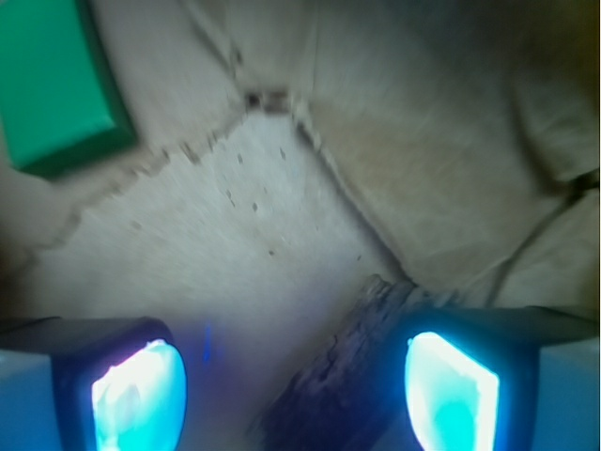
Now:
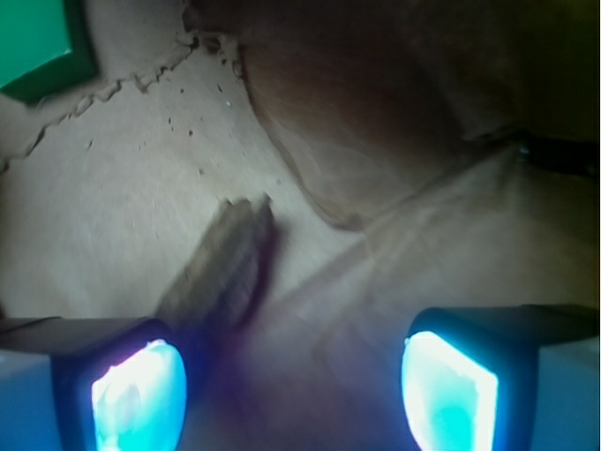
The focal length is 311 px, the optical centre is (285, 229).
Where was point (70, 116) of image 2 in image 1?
[111, 194]
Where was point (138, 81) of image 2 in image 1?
[188, 150]
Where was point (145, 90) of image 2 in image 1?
[197, 161]
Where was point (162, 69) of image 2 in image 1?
[216, 136]
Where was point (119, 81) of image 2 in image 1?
[166, 151]
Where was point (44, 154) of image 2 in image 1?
[80, 241]
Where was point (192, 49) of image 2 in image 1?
[247, 111]
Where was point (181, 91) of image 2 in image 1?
[240, 160]
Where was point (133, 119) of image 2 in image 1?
[187, 195]
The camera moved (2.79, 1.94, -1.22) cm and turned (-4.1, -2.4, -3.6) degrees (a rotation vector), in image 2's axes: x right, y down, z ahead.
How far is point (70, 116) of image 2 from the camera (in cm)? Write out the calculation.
Same point in image 1: (111, 194)
Lens distortion: too large to triangulate
Estimated depth ≈ 10.3 cm
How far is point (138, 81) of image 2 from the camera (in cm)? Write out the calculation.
Same point in image 1: (188, 150)
Lens distortion: too large to triangulate
Estimated depth ≈ 10.6 cm
